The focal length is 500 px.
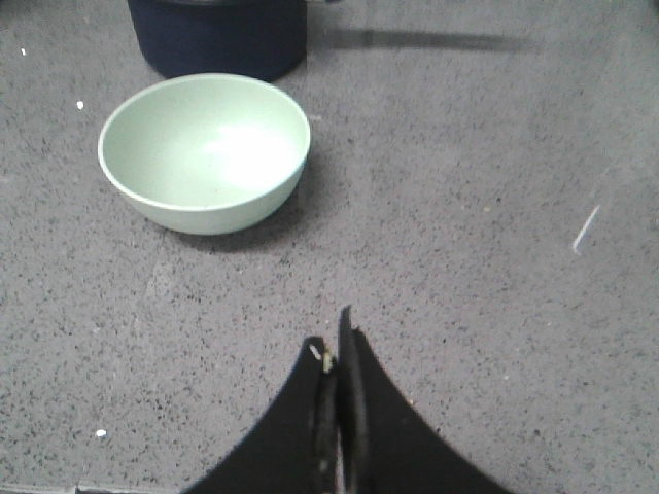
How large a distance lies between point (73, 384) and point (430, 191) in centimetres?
25.7

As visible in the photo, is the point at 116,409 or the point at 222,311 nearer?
the point at 116,409

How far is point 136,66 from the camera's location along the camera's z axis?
18.19 inches

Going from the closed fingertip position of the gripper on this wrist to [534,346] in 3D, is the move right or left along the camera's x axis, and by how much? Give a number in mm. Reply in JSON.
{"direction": "right", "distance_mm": 116}

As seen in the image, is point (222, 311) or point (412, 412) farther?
point (222, 311)

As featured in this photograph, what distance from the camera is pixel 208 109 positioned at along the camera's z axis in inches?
14.91

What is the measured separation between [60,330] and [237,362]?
105mm

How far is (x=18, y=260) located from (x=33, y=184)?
0.227ft

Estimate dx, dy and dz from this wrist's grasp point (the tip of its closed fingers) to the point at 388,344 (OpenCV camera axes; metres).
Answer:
(0.031, 0.031, 0.173)

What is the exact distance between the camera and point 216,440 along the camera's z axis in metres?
0.256

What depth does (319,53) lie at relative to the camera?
1.589 ft

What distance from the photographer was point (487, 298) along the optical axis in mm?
311

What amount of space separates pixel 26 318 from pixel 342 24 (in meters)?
0.394

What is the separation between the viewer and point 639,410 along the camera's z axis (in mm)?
270

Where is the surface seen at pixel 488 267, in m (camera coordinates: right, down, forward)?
(0.100, 0.020, 0.327)

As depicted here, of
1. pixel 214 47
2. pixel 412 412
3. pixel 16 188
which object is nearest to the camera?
pixel 412 412

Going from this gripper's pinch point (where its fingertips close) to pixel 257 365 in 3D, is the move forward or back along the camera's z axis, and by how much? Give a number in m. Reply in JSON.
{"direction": "forward", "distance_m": 0.164}

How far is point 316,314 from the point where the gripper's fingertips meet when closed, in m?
0.186

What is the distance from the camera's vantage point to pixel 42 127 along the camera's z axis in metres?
0.405

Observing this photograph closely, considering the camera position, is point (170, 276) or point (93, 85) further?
point (93, 85)

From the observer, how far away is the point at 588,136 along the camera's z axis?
1.351 feet

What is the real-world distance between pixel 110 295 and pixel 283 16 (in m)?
0.269

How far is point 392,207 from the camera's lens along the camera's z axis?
14.11 inches

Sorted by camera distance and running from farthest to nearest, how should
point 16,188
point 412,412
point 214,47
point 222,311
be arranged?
point 214,47 → point 16,188 → point 222,311 → point 412,412

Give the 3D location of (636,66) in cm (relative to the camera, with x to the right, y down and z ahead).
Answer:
(28.6, -16.0, 47.9)

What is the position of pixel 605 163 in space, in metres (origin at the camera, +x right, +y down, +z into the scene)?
(0.210, -0.056, 0.392)

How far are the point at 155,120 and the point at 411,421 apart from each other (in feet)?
1.084
